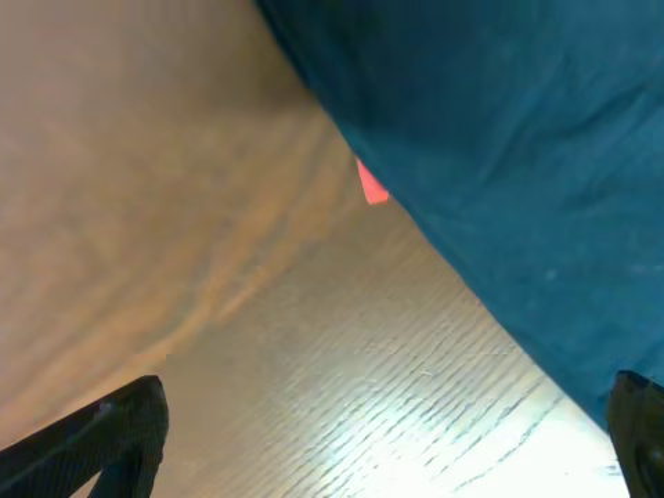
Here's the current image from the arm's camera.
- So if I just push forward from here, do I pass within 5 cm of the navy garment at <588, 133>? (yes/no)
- no
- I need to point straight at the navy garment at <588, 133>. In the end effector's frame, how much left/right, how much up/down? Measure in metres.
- right 0.108 m, up 0.028 m
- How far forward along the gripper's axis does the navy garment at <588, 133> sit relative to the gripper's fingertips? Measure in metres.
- 0.170 m
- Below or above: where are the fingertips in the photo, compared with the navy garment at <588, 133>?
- below
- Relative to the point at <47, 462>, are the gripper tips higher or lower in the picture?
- higher
